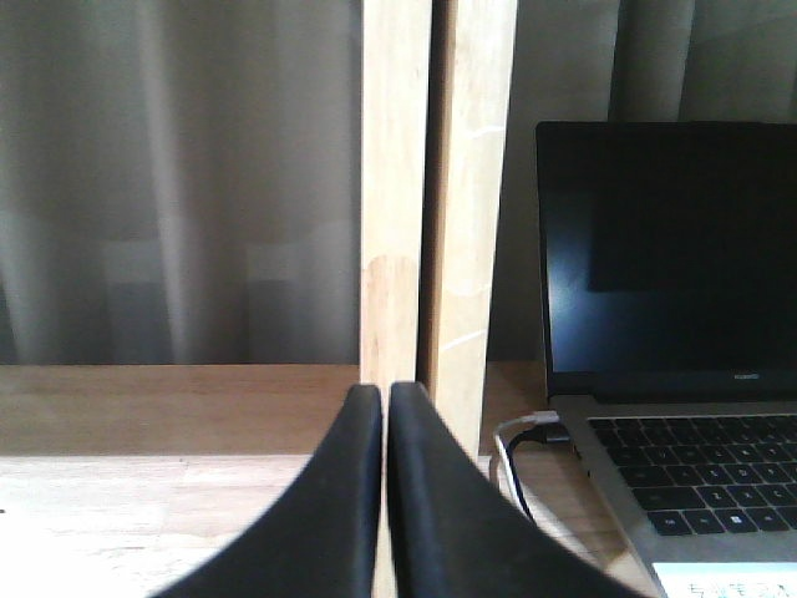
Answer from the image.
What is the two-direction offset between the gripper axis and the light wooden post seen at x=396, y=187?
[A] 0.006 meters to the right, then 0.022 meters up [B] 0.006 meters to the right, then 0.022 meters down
A
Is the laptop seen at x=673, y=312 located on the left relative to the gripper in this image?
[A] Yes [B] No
B
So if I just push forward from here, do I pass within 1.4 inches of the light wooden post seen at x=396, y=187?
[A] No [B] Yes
B
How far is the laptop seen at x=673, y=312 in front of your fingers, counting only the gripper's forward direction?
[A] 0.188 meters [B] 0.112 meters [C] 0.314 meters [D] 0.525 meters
C
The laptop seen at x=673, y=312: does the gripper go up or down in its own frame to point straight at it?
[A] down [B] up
A
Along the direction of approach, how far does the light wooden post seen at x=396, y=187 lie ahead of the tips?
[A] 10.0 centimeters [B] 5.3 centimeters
A
